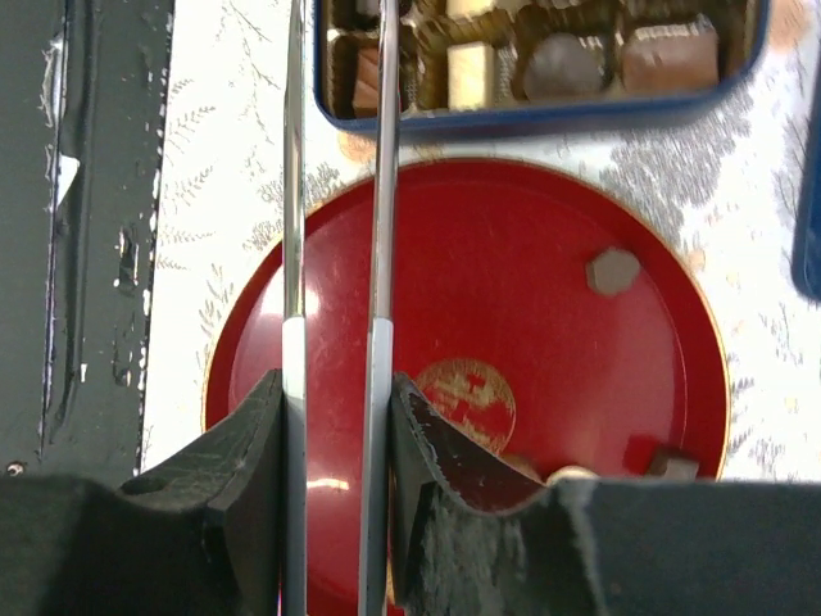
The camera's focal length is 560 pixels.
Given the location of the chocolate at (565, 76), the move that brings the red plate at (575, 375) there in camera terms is 1.5 inches to the left, 5.8 inches up and 3.2 inches back.
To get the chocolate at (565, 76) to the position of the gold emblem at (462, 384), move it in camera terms 1.2 inches to the left, 6.0 inches down and 3.3 inches forward.
